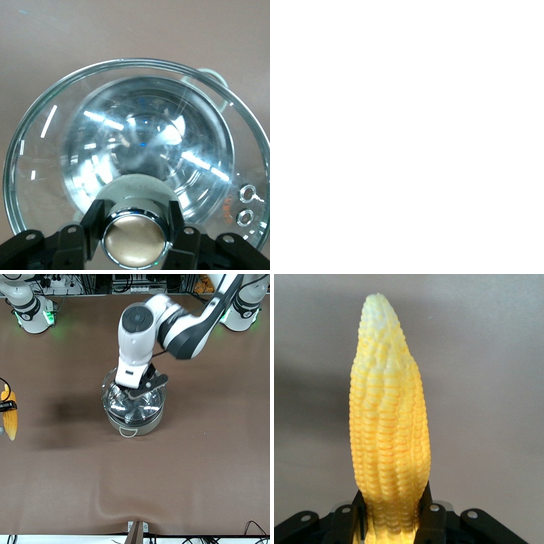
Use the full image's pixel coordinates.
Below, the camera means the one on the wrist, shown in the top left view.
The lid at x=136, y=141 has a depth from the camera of 23cm.
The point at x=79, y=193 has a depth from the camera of 23cm.
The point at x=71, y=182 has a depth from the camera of 24cm.
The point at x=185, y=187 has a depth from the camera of 23cm.
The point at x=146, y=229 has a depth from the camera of 14cm.
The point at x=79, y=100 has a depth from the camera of 21cm.
